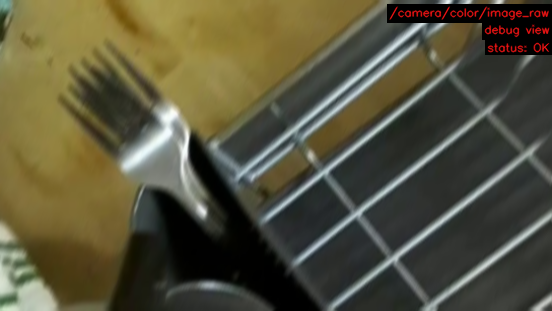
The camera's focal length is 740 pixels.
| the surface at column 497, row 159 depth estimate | 393 mm |
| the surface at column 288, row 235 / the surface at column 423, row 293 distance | 78 mm |
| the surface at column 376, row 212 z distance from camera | 404 mm |
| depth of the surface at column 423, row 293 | 385 mm |
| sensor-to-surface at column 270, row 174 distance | 433 mm |
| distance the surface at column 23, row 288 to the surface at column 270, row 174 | 151 mm |
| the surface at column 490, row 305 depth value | 374 mm |
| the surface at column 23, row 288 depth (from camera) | 368 mm |
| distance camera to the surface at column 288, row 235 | 413 mm |
